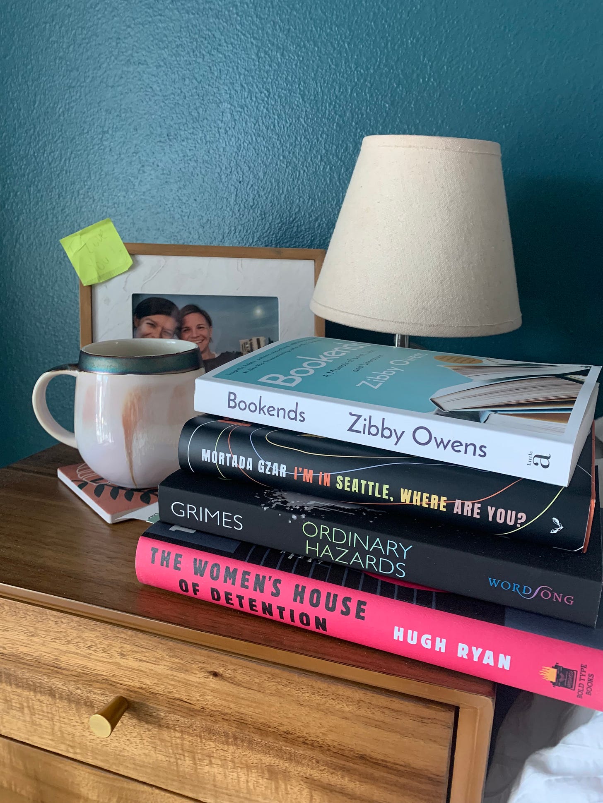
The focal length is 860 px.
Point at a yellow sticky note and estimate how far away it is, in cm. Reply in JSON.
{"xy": [97, 252], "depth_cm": 79.2}
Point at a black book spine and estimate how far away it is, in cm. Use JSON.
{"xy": [394, 482], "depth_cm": 49.6}
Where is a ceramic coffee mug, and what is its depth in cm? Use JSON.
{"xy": [127, 407], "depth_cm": 60.9}
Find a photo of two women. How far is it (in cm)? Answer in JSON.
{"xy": [207, 322], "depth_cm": 78.0}
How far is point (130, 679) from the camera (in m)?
0.529
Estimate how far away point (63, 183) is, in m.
0.878
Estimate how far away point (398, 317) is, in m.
0.598
